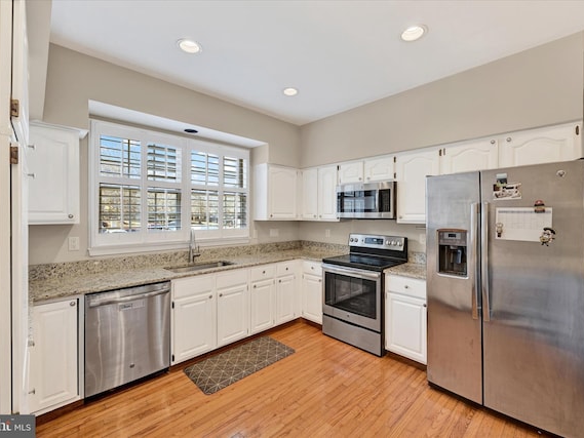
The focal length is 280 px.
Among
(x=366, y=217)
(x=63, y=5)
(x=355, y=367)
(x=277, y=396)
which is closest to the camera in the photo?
(x=63, y=5)

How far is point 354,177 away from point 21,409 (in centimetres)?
331

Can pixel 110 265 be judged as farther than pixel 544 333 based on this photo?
Yes

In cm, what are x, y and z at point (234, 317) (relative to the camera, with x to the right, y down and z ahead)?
(-62, 107, 309)

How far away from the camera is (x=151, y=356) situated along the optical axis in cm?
248

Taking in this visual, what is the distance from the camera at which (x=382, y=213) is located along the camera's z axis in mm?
3199

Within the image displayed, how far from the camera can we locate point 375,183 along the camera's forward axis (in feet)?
10.8

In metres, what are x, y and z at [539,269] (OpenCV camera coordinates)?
(1.64, 0.33, 1.88)

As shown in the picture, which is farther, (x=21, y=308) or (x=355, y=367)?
(x=355, y=367)

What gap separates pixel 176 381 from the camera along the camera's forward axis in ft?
8.23

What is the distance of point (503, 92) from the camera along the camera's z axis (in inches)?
96.0

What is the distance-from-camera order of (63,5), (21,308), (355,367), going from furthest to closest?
(355,367) → (63,5) → (21,308)

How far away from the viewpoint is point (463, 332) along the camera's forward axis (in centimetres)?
220

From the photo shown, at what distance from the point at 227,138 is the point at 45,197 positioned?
196 centimetres

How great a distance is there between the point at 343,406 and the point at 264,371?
31.4 inches

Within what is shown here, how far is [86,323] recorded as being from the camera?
7.04 feet

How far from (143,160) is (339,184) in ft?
7.61

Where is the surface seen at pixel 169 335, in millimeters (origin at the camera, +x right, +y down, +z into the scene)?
(-1115, 1068, 2602)

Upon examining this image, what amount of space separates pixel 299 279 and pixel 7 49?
131 inches

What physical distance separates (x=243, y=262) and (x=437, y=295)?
6.66 ft

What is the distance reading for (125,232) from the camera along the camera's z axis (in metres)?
2.89

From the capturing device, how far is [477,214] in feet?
6.93

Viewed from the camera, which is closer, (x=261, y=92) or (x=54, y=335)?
(x=54, y=335)
